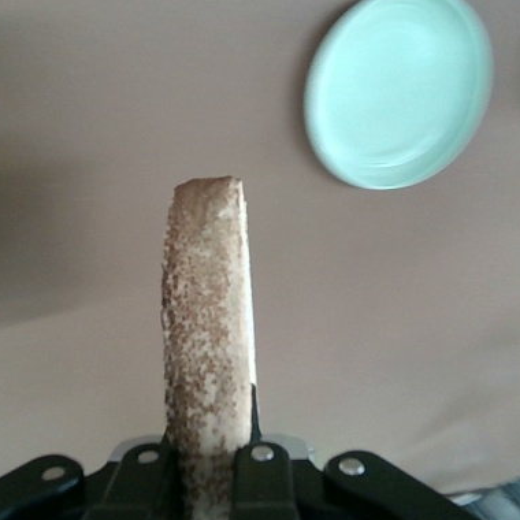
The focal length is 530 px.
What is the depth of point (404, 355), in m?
0.70
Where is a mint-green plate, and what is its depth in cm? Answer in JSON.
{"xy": [400, 84], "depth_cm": 53.4}
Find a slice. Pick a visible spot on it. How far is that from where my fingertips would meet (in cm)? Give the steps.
Where the fingertips would meet: pixel (220, 414), depth ≈ 16.4 cm
Slice: pixel (208, 286), depth ≈ 12.7 cm
Forward = object depth - fingertip depth = 12.7 - 16.4 = -3.7 cm
Right of the fingertips ≈ 0.0 cm
Down from the fingertips ≈ -4.5 cm
Straight-line distance = sqrt(forward^2 + right^2 + down^2) = sqrt((-3.7)^2 + 0.0^2 + (-4.5)^2) = 5.8 cm
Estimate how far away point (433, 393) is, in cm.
75.7
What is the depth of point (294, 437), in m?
0.70
